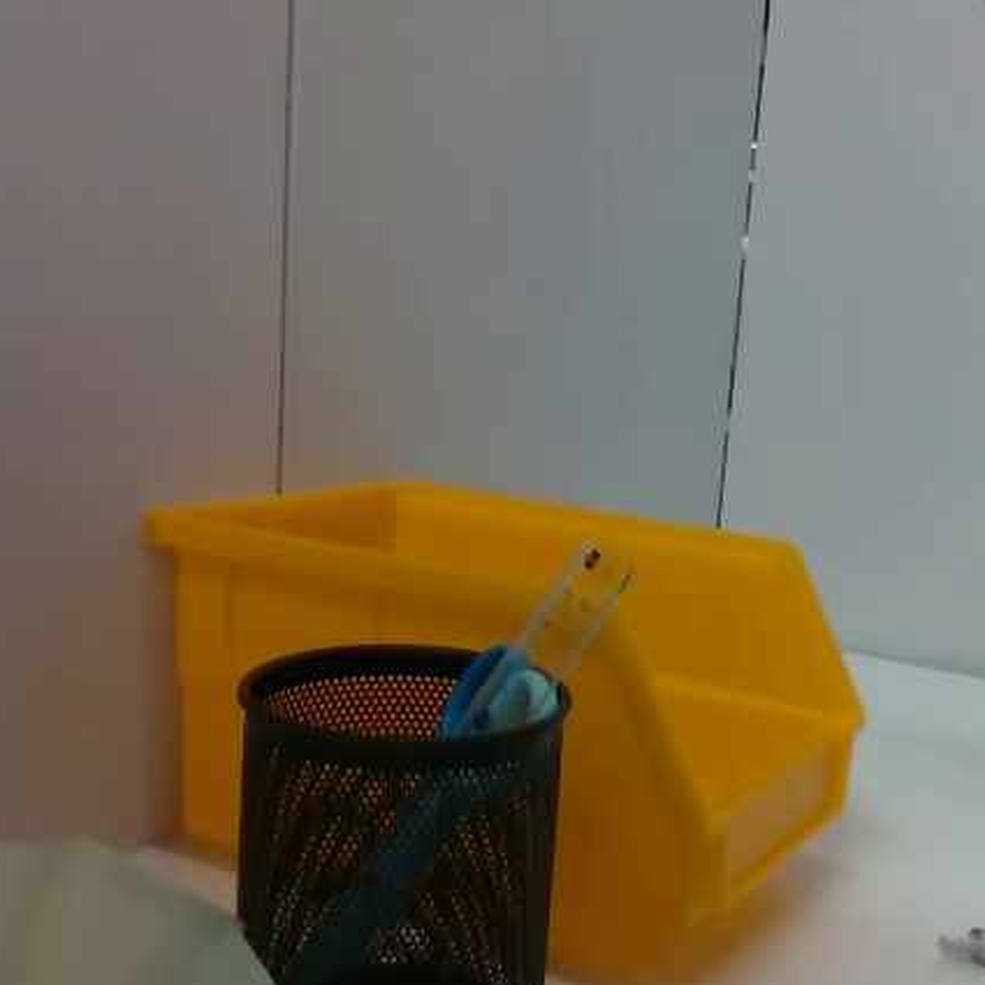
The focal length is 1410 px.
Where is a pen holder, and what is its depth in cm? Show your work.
Pixel: (404, 870)
Opposite edges: (240, 877), (550, 884)
Apparent size = √((550 - 240)² + (884 - 877)²) = 310 px
Actual size ≈ 7.5 cm
Distance from the camera = focal length · actual size / apparent size = 1410 · 7.5 / 310 = 34.1 cm
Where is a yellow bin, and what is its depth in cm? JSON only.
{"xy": [694, 696], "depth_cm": 53.5}
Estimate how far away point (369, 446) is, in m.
0.579
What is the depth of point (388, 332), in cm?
57.8
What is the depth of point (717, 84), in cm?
80.3
